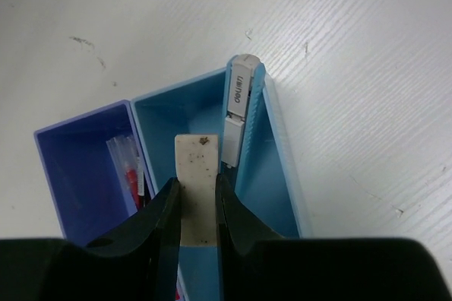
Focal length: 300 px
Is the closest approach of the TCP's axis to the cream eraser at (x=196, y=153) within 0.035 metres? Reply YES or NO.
YES
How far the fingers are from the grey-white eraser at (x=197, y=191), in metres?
0.010
